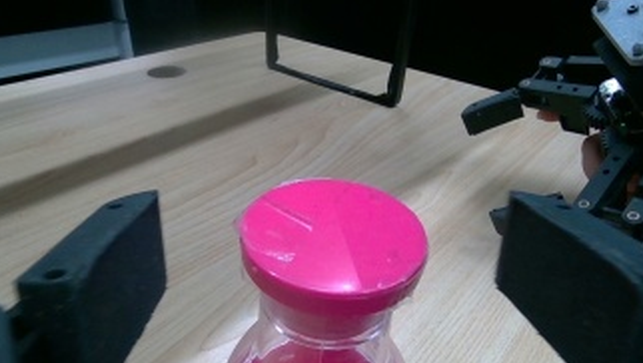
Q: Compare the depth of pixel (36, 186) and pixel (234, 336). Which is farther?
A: Pixel (36, 186)
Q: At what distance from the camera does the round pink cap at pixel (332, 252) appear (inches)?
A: 3.6 inches
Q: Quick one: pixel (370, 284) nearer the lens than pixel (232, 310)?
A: Yes
